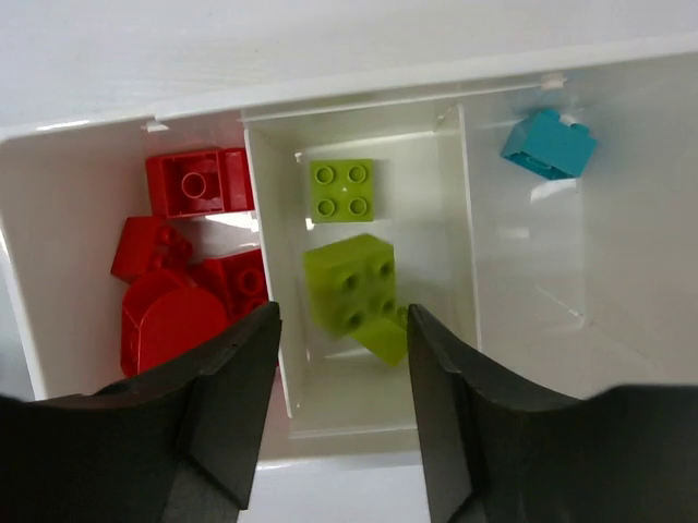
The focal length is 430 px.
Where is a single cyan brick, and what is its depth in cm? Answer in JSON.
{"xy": [549, 144], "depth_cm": 19.9}
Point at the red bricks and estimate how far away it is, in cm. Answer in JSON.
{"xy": [182, 260], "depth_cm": 22.3}
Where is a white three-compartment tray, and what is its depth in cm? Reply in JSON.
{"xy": [328, 104], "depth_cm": 15.2}
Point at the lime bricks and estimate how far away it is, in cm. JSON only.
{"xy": [349, 283], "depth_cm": 20.5}
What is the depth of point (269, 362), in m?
0.131
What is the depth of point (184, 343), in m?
0.191
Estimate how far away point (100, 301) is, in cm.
19.6
